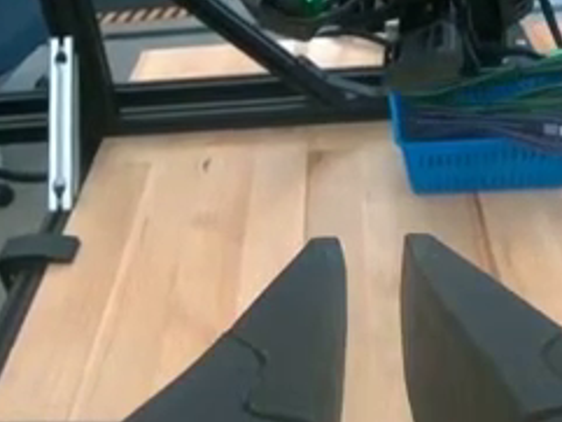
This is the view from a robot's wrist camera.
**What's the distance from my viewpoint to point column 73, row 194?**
The depth is 653 mm.

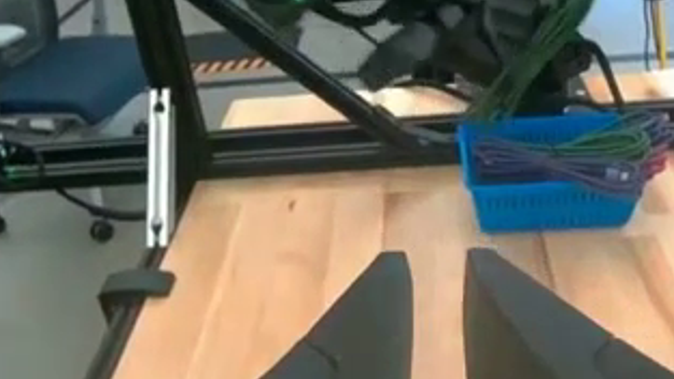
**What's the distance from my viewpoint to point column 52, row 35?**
The depth is 2230 mm.

